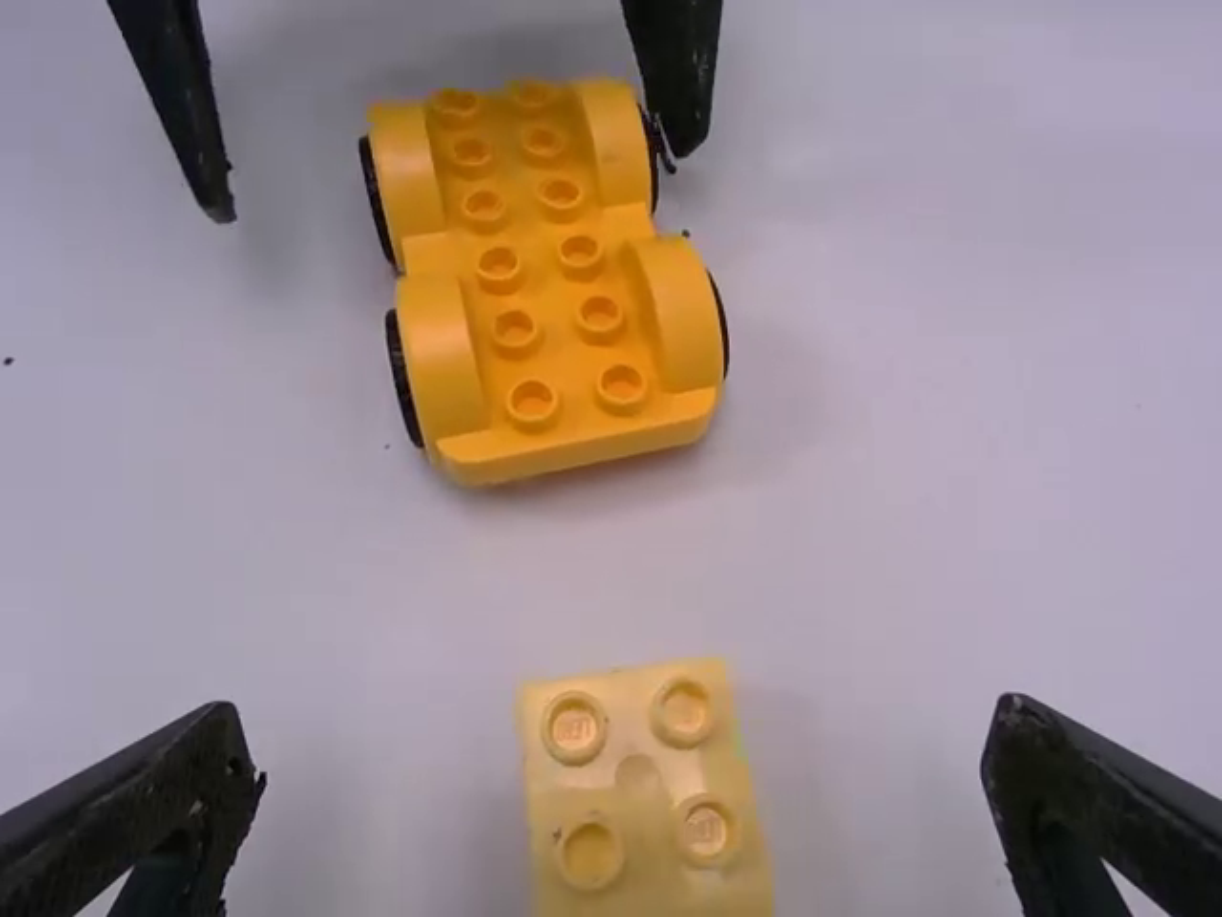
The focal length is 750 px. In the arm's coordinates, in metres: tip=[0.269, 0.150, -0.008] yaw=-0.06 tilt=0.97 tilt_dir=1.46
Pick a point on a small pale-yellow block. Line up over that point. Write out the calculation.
Small pale-yellow block: pixel (646, 799)
Where the gripper would land: (613, 756)
Offset right in the image ≈ 0.004 m
Offset up in the image ≈ -0.006 m
Image right, in the arm's axes = (cos(yaw), sin(yaw)) = (cos(-0.06), sin(-0.06)) = (0.998, -0.060)
Image up, in the arm's axes = (-sin(yaw), cos(yaw)) = (0.060, 0.998)
Move = offset right × image right + offset up × image up = 0.004 × (0.998, -0.060) + (-0.006) × (0.060, 0.998) = (0.004, -0.006) m
Goal = tip + move = (0.269, 0.150) + (0.004, -0.006) = (0.273, 0.144) m
Length of the move = √(0.004² + (-0.006)²) = 0.007 m
Lined up already (within 0.02 m)? 0.007 < 0.02, so yes
